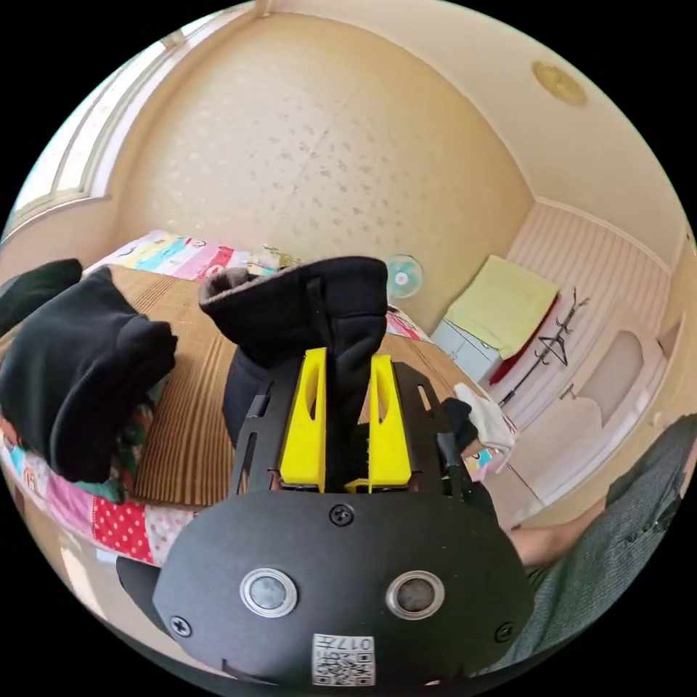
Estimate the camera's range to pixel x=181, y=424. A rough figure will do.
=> 0.3 m
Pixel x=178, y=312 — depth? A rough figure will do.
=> 0.6 m
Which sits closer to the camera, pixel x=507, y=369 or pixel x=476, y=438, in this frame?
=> pixel x=476, y=438
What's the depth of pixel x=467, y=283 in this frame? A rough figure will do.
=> 2.6 m
